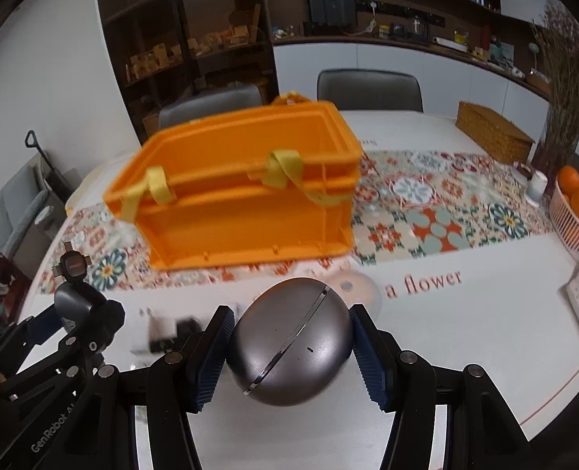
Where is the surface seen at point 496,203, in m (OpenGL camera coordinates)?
(0.411, 0.069, -0.352)

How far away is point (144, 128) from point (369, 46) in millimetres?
1309

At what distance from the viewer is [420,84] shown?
3.247 feet

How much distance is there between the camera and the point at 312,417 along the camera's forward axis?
18.3cm

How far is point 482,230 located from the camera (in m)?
0.312

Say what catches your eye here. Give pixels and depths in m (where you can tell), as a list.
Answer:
- wicker box (492, 134)
- silver egg-shaped case (291, 343): 0.088 m
- black clip (176, 328): 0.240 m
- crate (243, 197): 0.245 m

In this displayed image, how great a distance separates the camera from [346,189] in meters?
0.233

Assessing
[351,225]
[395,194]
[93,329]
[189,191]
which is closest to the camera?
[93,329]

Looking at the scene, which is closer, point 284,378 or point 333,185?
point 284,378

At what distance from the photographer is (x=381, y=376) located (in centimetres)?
6.5

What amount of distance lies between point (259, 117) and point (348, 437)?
16.54 inches

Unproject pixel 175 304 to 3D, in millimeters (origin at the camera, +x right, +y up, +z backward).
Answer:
(-150, -89, -286)

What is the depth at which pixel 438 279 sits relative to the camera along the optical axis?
0.267m

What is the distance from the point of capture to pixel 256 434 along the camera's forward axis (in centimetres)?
17.4

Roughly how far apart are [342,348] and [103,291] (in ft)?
1.308

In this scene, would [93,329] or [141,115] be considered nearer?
[93,329]

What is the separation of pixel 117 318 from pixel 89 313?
0.024m

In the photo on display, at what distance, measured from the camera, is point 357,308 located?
4.13 inches
